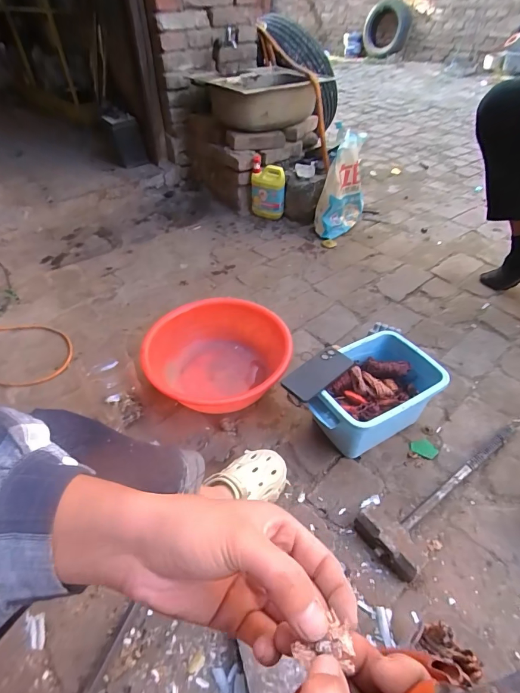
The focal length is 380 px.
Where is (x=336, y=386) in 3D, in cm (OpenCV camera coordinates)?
(16.8, 8.7, 82.4)

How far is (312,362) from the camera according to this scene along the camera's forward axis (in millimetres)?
804

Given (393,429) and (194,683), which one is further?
(393,429)

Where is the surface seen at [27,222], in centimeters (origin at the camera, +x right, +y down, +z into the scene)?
(-101.0, -53.7, 163.4)

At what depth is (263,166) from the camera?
1.57 m

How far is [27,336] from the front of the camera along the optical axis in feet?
3.75

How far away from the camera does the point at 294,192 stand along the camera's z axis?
5.014 feet

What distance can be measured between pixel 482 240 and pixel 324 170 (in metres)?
0.66

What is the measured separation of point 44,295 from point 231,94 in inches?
40.55

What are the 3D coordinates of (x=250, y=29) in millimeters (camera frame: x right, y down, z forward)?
(-41, -1327, 1578)

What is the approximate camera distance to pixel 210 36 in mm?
1541

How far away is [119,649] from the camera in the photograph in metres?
0.60

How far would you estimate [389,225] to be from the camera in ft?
5.05

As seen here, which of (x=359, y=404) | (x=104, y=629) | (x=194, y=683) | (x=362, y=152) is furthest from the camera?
(x=362, y=152)

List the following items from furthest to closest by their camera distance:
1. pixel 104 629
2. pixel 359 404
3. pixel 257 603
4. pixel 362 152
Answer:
pixel 362 152, pixel 359 404, pixel 104 629, pixel 257 603

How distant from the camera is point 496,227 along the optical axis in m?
1.47

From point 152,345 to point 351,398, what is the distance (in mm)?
516

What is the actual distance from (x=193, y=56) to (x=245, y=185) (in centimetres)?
63.1

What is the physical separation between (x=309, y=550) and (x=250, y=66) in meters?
1.98

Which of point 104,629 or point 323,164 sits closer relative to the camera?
point 104,629

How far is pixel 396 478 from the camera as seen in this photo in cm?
78.0

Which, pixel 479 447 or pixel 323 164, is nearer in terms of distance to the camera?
pixel 479 447

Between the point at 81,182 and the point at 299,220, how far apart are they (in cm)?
106.1
